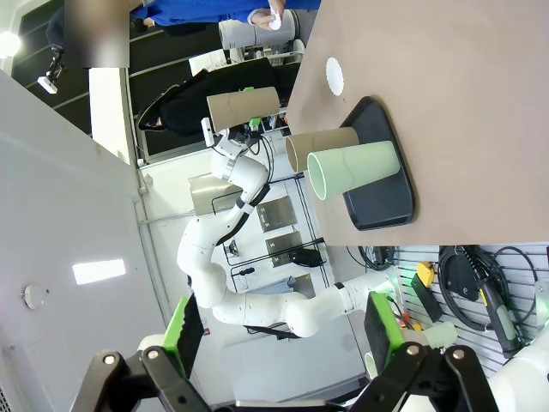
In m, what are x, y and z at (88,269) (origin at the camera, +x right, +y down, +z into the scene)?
(-1.580, 0.475, 2.300)

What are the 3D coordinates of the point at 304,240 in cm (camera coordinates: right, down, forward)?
(39.9, 36.5, 421.8)

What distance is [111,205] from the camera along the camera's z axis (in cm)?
309.4

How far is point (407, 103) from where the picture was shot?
467 millimetres

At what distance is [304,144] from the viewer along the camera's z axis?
655 millimetres

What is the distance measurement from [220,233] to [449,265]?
0.645 m

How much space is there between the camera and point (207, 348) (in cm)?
397.3

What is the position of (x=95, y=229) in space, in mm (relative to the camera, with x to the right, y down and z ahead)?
(-1694, 149, 2620)

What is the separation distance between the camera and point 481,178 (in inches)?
13.78

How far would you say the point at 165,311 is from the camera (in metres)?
3.793

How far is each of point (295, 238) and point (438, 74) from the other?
153.51 inches

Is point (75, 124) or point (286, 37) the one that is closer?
point (286, 37)

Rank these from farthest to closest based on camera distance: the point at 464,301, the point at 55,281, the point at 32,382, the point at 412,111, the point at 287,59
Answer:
the point at 287,59 > the point at 55,281 > the point at 32,382 > the point at 464,301 > the point at 412,111

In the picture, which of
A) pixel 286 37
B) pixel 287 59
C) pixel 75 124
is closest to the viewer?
pixel 286 37

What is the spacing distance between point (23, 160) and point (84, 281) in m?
1.079

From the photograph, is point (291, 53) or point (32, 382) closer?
point (32, 382)

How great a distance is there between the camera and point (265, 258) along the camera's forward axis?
4179 mm

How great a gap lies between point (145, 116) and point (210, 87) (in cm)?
60.9

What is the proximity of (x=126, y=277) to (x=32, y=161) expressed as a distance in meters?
1.675

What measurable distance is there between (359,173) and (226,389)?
429.1 cm

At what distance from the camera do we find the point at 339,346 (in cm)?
413.6

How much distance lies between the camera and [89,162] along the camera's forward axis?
2.714 meters
